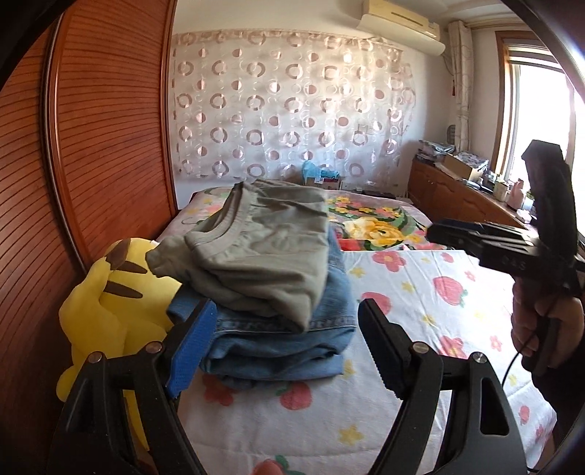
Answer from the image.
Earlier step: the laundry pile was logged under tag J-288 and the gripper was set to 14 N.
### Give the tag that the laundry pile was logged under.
Tag J-288

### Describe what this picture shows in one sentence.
A gripper's dark jaws reach toward a pile of clothes on a bed with a fruit-print sheet, in a bedroom with slatted wooden doors and a window at the right.

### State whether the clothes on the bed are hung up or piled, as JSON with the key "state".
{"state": "piled"}

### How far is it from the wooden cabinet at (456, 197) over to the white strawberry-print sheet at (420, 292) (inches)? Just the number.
64.2

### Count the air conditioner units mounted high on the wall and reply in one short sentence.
There is one air conditioner unit.

